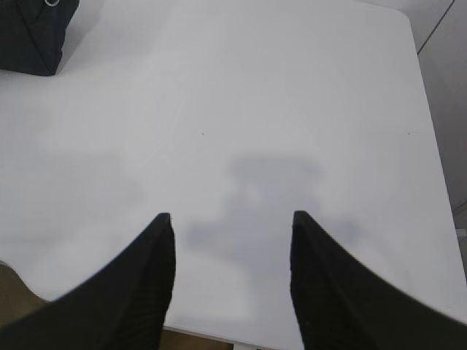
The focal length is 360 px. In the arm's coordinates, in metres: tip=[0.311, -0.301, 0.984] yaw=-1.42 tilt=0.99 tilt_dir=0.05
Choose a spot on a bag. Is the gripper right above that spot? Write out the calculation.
Bag: at (33, 25)
Spot straight below the gripper: (186, 328)
Offset right in the picture ≈ -0.184 m
Offset up in the picture ≈ 0.290 m
Picture right, in the arm's axes = (cos(yaw), sin(yaw)) = (cos(-1.42), sin(-1.42)) = (0.150, -0.989)
Picture up, in the arm's axes = (-sin(yaw), cos(yaw)) = (0.989, 0.150)
Move = offset right * picture right + offset up * picture up = -0.184 * (0.150, -0.989) + 0.290 * (0.989, 0.150) = (0.259, 0.225) m
Target = tip + move = (0.311, -0.301) + (0.259, 0.225) = (0.570, -0.076) m
Distance to move = sqrt(0.259^2 + 0.225^2) = 0.343 m
Lined up (within 0.02 m)? 0.343 >= 0.02, so no
